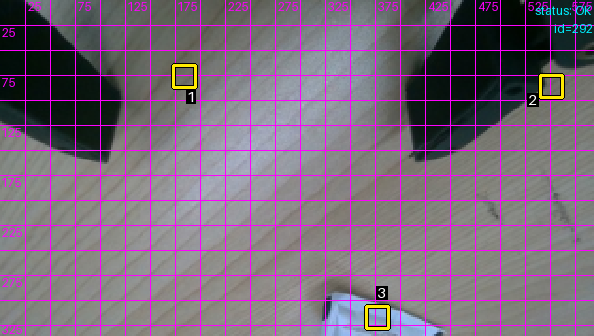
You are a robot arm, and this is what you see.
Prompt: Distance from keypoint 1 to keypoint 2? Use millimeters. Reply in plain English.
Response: ~117 mm

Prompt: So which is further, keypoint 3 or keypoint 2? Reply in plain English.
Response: Keypoint 3 is farther.

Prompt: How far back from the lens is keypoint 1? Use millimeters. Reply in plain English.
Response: Estimated at 95 mm.

